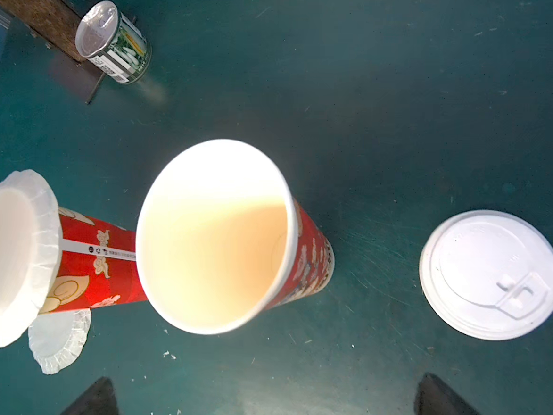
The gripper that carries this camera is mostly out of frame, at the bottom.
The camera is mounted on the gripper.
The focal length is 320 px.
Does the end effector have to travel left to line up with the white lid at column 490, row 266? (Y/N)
N.
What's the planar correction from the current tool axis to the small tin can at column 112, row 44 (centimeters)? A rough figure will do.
19 centimeters left, 9 centimeters up.
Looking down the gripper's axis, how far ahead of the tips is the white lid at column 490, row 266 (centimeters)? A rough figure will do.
14 centimeters.
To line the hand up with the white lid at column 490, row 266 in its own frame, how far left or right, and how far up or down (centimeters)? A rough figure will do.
17 centimeters right, 5 centimeters down.
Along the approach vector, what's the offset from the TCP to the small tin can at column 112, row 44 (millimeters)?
389 millimeters.
